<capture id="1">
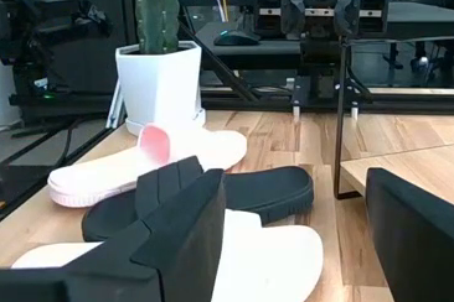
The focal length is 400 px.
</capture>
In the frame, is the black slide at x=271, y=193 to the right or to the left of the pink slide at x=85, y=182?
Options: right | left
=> right
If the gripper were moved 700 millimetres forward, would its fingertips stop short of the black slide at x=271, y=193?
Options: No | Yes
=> No
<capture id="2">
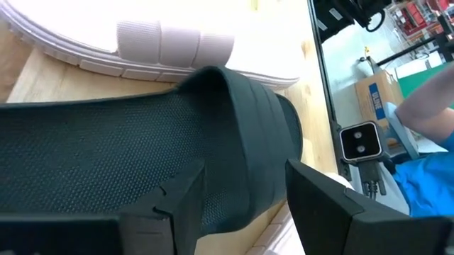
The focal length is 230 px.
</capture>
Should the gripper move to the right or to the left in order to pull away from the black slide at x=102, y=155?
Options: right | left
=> right
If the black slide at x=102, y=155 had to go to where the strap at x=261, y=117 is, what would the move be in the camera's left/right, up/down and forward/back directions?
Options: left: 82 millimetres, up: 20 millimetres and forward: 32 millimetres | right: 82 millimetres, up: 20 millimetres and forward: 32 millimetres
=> right: 82 millimetres, up: 20 millimetres and forward: 32 millimetres
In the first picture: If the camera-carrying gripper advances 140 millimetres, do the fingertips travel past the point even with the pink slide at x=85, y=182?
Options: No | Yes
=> No
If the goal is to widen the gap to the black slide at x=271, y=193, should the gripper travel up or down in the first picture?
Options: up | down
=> up
